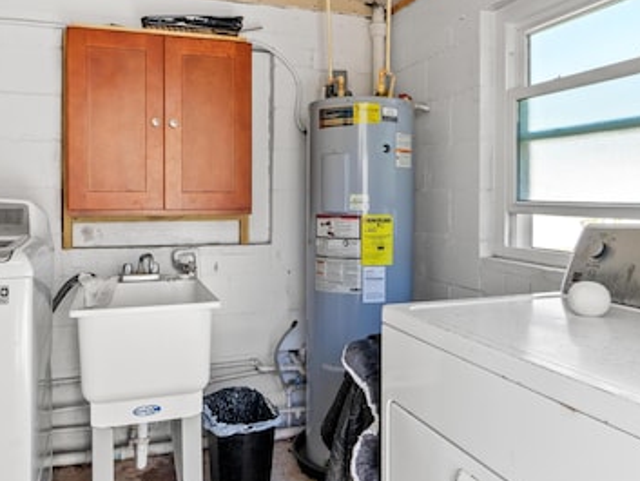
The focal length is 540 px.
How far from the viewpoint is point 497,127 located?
83.9 inches

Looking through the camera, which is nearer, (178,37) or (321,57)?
(178,37)

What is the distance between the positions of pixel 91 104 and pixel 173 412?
1.21 metres

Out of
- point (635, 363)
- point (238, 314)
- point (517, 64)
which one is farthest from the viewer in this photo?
point (238, 314)

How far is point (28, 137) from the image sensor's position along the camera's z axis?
88.2 inches

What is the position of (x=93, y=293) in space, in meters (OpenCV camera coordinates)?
(-0.91, 0.21, 2.14)

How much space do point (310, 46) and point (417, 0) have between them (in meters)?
0.55

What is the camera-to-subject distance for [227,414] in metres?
2.18

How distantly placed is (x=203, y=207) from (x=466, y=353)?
1561 mm

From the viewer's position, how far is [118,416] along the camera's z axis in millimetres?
1752

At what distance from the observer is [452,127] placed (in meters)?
2.29

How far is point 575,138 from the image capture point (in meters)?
1.86

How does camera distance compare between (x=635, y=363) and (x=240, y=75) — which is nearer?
(x=635, y=363)

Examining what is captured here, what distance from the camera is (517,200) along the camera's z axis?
2079 millimetres

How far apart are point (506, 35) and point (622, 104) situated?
22.9 inches

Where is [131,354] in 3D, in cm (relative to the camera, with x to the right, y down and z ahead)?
(-60, 36, 171)

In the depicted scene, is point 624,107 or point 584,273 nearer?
point 584,273

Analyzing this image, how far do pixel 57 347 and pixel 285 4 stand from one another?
75.4 inches

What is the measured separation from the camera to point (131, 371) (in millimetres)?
1724

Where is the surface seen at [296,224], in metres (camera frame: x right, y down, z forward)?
(-0.12, -0.09, 2.68)

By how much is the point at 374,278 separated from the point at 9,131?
166 cm

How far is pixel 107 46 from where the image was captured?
2066 mm

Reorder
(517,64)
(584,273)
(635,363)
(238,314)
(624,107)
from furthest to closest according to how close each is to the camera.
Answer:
(238,314)
(517,64)
(624,107)
(584,273)
(635,363)
